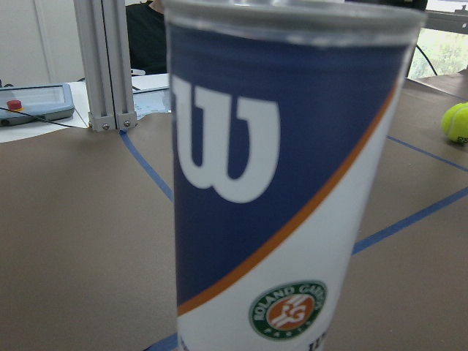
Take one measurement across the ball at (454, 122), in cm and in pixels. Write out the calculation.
Real size ≈ 5.9 cm
Endpoints: (454, 105), (454, 141)
Apparent size = 141 - 105 = 36 px
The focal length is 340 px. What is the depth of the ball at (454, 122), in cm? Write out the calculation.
Depth = focal length × real size / apparent size = 340 × 5.9 / 36 = 55.7 cm
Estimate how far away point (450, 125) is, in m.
0.559
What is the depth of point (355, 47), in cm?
7.1
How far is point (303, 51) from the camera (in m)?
0.075
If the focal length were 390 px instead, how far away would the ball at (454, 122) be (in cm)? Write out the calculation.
Depth = focal length × real size / apparent size = 390 × 5.9 / 36 = 63.9 cm
